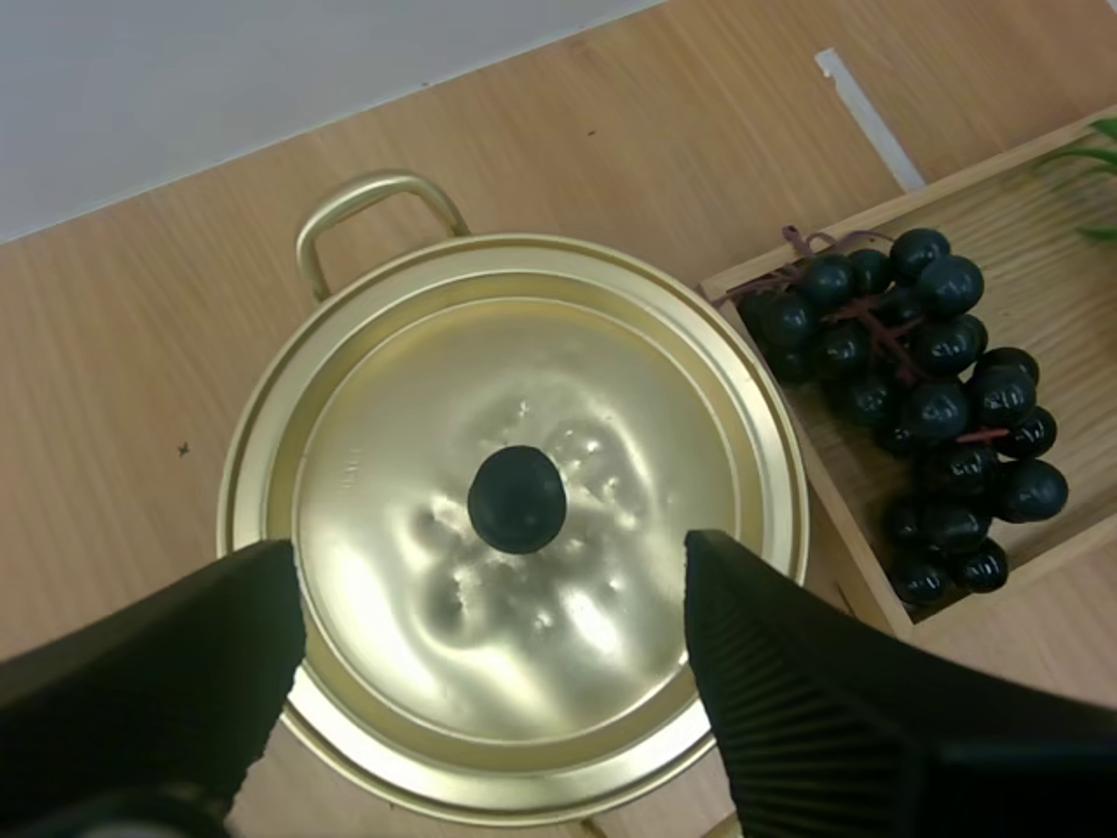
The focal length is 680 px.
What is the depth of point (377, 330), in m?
0.210
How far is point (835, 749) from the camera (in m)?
0.067
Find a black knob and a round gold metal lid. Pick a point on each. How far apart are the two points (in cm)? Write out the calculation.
Black knob: at (517, 496), depth ≈ 17.3 cm
Round gold metal lid: at (486, 685), depth ≈ 18.8 cm
Gap across the image ≈ 5.5 cm
Depth gap = 18.8 − 17.3 = 1.5 cm
Distance = √(gap across the image² + depth gap²) = √(5.5² + 1.5²) = 5.7 cm
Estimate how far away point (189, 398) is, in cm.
27.5
